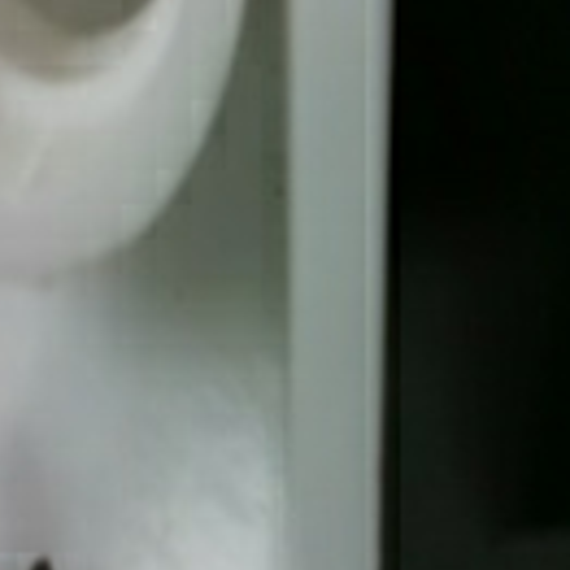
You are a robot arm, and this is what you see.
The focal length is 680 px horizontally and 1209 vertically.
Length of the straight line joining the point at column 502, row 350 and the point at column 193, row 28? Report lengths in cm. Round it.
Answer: In the real scene, the point at column 502, row 350 and the point at column 193, row 28 are separated by 5 centimetres, point to point.
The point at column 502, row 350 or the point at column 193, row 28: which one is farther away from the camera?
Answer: When the point at column 502, row 350 and the point at column 193, row 28 are compared by camera distance, the farther is the point at column 502, row 350.
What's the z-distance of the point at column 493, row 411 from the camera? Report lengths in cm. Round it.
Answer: The z-distance from the camera to the point at column 493, row 411 is 10 centimetres.
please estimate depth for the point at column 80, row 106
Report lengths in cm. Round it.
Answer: The range from the camera to the point at column 80, row 106 is 8 centimetres.
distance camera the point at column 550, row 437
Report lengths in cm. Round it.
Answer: From the look of it, the point at column 550, row 437 is 10 centimetres from the camera.
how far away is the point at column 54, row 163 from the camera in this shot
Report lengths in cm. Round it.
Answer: From the lens, the point at column 54, row 163 is about 8 centimetres away.
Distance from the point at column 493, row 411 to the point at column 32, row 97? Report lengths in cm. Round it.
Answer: The point at column 32, row 97 and the point at column 493, row 411 sit about 7 centimetres from each other.
